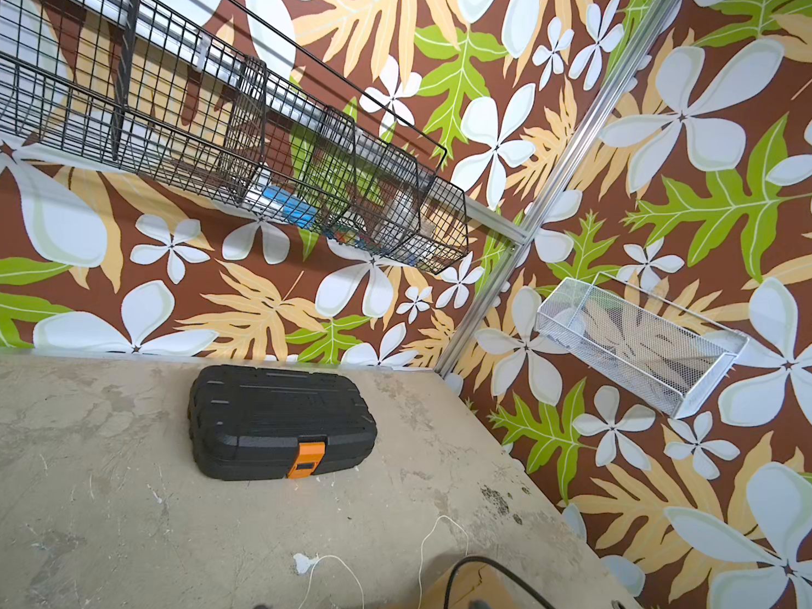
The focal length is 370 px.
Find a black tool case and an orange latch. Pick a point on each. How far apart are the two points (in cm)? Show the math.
Black tool case: pixel (277, 423), depth ≈ 43.8 cm
Orange latch: pixel (310, 455), depth ≈ 44.8 cm
Offset across the image ≈ 5.4 cm
Depth offset = 44.8 - 43.8 = 1.0 cm
Total distance = √(offset across the image² + depth offset²) = √(5.4² + 1.0²) = 5.5 cm
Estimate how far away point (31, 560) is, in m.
0.288
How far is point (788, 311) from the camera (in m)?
0.534
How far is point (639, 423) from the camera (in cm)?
66.1
